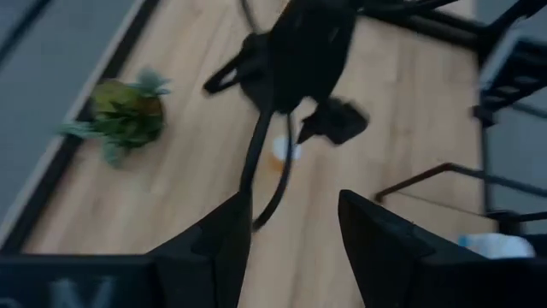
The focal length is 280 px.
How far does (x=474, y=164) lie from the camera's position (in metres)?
0.554

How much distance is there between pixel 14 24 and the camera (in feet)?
4.644

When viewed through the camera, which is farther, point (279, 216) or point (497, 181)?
point (279, 216)

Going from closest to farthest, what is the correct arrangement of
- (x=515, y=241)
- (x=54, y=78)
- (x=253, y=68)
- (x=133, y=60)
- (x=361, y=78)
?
(x=253, y=68) → (x=515, y=241) → (x=133, y=60) → (x=361, y=78) → (x=54, y=78)

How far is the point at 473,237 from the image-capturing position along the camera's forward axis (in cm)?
41.8

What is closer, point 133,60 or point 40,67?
point 133,60

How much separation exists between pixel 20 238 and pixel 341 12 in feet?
1.602

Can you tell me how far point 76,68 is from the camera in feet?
4.539

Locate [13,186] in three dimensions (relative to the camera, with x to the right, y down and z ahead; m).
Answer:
(-1.117, 0.124, 1.167)

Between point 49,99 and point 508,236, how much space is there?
1726mm

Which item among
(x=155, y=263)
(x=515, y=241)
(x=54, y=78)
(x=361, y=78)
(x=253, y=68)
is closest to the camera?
(x=155, y=263)

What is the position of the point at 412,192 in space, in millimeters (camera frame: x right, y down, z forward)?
(254, 65, 512)

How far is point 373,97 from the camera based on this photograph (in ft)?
1.877

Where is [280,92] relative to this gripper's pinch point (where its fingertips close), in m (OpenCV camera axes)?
(-0.005, -0.077, 0.141)

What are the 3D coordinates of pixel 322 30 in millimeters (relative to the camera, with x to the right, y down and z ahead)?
(32, -85, 185)

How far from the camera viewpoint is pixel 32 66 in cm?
135.4

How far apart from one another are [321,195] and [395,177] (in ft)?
0.495

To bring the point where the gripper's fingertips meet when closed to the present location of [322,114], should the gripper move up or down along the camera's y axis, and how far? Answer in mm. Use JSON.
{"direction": "up", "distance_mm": 64}

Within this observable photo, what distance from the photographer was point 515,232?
1.501 ft

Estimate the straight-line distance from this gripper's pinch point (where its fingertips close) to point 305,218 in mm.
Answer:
365

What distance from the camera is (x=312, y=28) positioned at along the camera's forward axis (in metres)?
0.186

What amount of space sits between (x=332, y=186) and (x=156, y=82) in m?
0.334

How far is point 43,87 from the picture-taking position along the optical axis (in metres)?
1.326

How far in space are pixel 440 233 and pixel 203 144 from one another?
419 mm

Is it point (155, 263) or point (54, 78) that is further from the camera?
point (54, 78)

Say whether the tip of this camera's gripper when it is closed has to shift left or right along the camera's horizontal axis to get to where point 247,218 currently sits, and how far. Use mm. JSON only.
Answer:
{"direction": "left", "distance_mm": 19}
